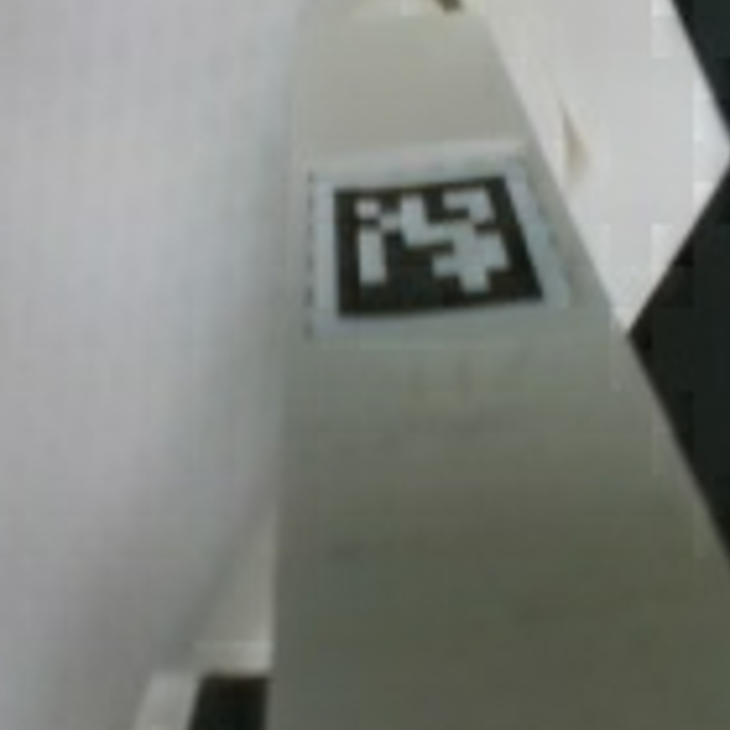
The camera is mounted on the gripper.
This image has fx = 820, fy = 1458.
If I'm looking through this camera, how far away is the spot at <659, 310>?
Roughly 19.0 centimetres
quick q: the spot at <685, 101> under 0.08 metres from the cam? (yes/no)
No
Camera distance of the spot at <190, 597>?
Roughly 18.6 centimetres
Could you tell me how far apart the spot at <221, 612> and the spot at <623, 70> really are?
Roughly 10.6 centimetres
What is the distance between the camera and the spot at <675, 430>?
Roughly 19.9 centimetres
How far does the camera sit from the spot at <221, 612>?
Roughly 18.5 centimetres
